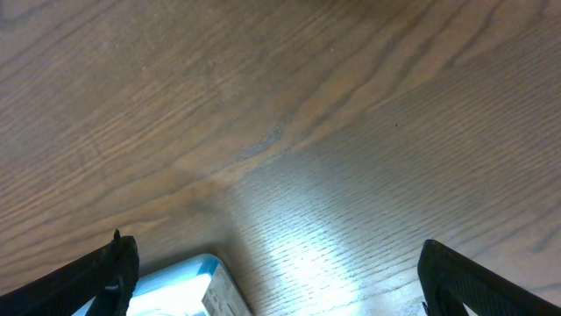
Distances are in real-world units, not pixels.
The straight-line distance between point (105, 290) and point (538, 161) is thirty-one centimetres.
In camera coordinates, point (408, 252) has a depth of twenty-six centimetres.
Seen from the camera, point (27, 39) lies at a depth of twenty-seven centimetres.
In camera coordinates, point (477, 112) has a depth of twenty-three centimetres.
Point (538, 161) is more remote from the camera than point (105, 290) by fifteen centimetres.
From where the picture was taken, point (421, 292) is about twenty-seven centimetres away.
